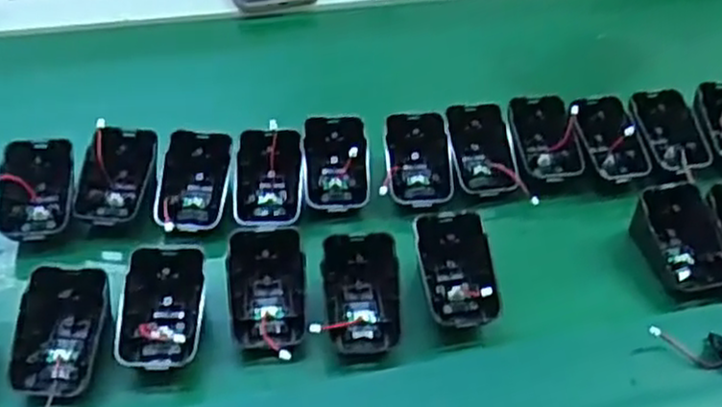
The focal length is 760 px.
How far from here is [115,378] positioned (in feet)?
1.39

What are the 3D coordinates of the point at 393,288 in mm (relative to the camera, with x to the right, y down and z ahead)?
(19, 49, 441)

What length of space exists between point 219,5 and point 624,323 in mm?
468

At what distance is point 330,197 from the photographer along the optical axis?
52.4 cm

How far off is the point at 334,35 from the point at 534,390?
0.42m

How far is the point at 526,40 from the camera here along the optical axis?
0.71 m

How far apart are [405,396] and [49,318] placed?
0.669 feet

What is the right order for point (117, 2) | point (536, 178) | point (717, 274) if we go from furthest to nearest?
point (117, 2) → point (536, 178) → point (717, 274)

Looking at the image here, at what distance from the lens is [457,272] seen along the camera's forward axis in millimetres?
466

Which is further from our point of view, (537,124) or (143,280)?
(537,124)

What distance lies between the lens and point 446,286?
0.46m

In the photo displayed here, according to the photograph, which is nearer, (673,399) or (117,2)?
(673,399)

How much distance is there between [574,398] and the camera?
1.375ft

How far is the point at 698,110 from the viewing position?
0.60m

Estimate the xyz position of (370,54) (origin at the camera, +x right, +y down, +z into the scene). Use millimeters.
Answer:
(9, -144, 730)

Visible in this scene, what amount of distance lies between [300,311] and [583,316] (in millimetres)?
174

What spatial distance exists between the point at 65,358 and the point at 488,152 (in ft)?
1.03

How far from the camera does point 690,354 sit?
17.15 inches

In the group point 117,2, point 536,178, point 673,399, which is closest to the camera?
point 673,399

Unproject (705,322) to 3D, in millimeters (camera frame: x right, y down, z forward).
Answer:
(208, 72, 458)

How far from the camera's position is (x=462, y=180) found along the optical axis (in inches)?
20.82

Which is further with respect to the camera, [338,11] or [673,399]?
[338,11]

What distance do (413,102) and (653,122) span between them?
23.8cm
